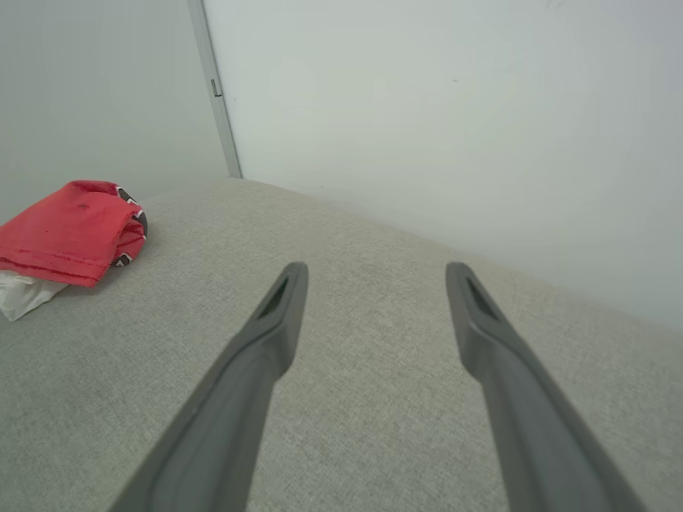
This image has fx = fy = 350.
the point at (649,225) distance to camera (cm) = 37.2
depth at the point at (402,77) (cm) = 50.0
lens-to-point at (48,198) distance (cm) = 36.6
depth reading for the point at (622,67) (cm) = 33.0
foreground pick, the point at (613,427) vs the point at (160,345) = point at (613,427)
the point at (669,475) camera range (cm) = 17.7
